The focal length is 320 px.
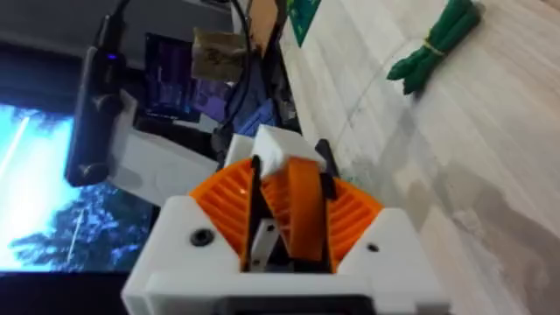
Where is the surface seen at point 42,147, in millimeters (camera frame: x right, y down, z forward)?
(-2361, -52, 3127)

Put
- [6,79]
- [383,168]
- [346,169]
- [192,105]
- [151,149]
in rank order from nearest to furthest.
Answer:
[151,149] → [383,168] → [346,169] → [192,105] → [6,79]

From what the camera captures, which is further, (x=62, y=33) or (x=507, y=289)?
(x=62, y=33)

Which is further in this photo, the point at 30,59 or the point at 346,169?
the point at 30,59

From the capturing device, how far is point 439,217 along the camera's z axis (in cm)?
28.6

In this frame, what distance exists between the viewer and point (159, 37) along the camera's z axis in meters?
1.79

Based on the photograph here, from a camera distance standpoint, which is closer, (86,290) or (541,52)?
(541,52)

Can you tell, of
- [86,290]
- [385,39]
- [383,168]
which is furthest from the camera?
[86,290]

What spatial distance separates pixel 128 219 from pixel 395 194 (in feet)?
11.63

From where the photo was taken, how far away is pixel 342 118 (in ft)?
1.57

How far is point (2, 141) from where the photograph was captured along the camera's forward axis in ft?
9.95

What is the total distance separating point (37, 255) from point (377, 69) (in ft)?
12.40

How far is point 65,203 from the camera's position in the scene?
3177mm

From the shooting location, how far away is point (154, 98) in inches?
82.34

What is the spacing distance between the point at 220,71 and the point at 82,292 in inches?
46.75

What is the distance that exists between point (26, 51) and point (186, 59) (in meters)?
1.40

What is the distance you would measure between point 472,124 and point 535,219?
0.288 feet

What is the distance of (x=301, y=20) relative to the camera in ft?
2.24

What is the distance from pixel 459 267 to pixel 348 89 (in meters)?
0.29

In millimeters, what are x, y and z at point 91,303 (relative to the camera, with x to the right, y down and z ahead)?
(-866, 679, 1440)

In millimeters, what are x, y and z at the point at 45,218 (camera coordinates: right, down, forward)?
(-2316, 640, 3113)

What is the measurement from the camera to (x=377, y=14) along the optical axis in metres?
0.42

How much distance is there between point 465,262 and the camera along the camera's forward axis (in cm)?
25.5
